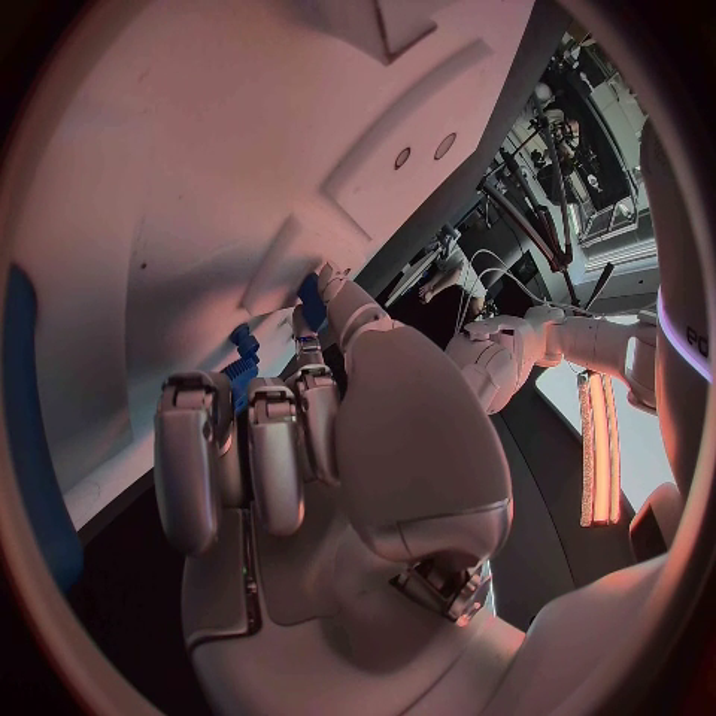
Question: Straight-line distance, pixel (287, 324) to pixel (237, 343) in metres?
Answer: 0.07 m

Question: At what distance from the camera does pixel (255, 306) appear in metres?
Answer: 0.10 m

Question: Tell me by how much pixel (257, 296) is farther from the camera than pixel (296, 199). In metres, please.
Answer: 0.02 m

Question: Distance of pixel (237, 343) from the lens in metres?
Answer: 0.11 m

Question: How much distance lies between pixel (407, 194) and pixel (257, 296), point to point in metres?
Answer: 0.13 m

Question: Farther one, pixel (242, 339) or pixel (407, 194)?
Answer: pixel (407, 194)

